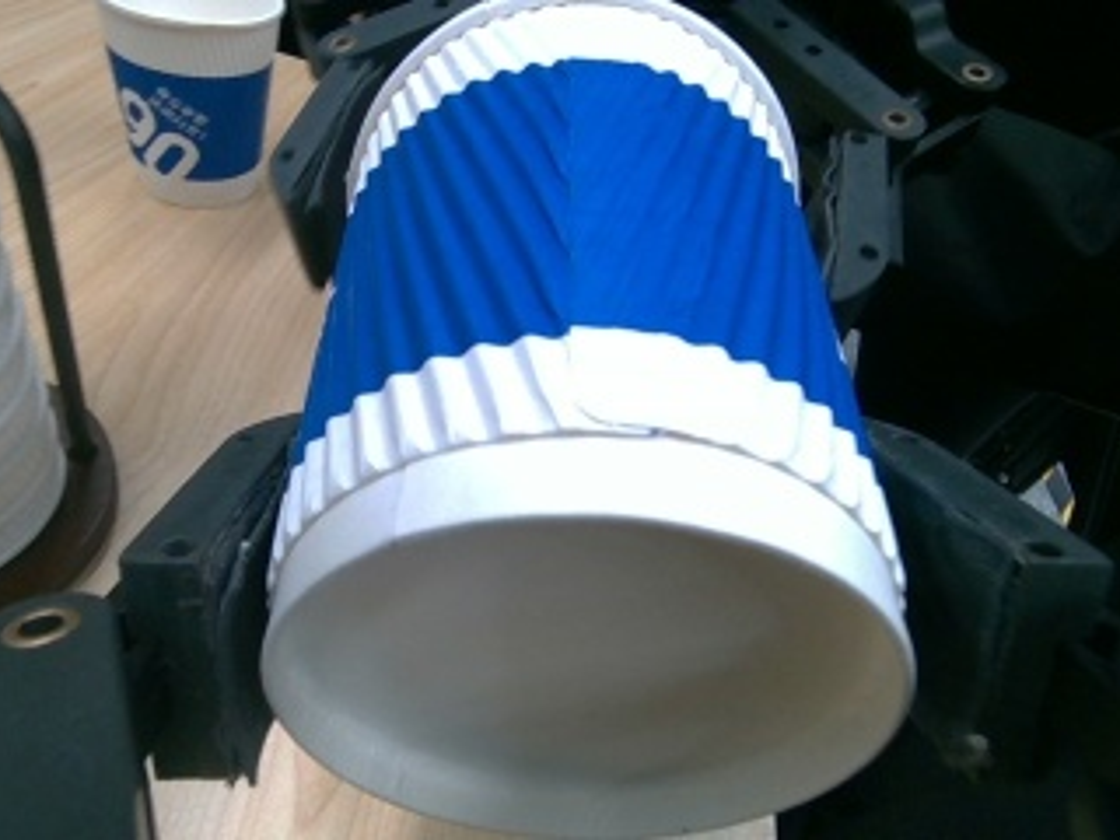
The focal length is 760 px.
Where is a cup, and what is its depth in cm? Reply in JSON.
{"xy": [582, 351], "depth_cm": 5.8}
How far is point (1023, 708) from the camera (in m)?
0.063
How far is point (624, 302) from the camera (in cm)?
6.3
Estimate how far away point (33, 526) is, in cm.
21.4
